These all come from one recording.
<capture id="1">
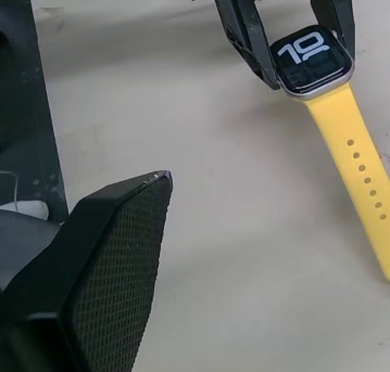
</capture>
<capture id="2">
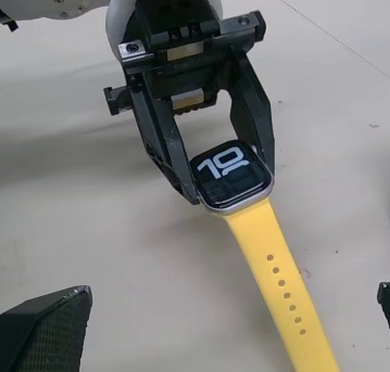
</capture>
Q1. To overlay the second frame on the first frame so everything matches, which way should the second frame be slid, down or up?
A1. up

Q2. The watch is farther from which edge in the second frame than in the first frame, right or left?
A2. right

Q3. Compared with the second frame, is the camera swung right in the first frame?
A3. no

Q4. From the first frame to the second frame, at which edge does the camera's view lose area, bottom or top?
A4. bottom

